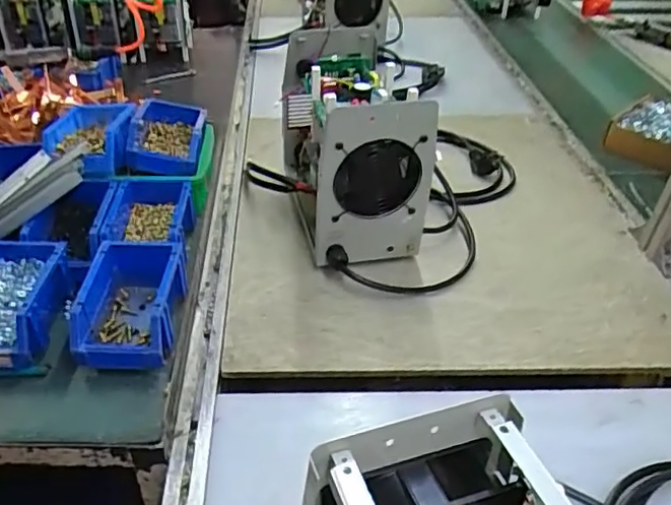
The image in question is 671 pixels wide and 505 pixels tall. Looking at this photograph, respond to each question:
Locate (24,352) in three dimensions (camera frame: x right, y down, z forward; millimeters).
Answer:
(-339, 108, 612)

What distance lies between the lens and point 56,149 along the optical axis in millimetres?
839

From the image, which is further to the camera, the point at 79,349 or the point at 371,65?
the point at 371,65

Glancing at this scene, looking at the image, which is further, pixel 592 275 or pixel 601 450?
pixel 592 275

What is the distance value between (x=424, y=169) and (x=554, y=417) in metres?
0.33

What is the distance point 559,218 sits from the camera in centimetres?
95.5

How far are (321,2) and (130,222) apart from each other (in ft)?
2.91

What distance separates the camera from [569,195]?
3.309 feet

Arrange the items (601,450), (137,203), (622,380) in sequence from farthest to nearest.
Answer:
(137,203), (622,380), (601,450)

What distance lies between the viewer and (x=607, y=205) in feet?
3.25

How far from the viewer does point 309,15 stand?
1411mm

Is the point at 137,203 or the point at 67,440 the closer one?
the point at 67,440

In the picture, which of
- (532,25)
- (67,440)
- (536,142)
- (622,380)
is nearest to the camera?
(67,440)

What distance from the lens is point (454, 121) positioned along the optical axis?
1.22 metres

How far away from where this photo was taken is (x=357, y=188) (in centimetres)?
76.3

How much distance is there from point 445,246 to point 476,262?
64 millimetres

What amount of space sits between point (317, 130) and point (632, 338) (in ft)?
1.59

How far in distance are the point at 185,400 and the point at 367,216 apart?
1.102 ft

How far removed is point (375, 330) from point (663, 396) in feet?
1.08

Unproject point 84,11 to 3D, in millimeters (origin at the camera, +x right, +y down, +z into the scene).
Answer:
(-585, -556, 1376)

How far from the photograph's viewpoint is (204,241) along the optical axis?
2.833 ft

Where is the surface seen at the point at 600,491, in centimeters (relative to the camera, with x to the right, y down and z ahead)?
(25.5, 23.1, 56.8)

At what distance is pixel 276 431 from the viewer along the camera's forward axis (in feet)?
1.99
